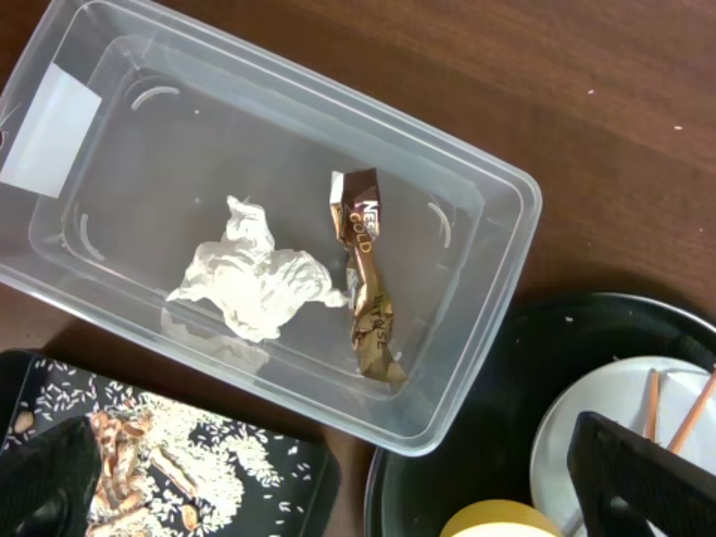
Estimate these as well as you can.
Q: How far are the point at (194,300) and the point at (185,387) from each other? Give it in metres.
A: ~0.07 m
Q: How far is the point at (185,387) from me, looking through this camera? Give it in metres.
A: ~0.38 m
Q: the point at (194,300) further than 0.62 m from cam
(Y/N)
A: N
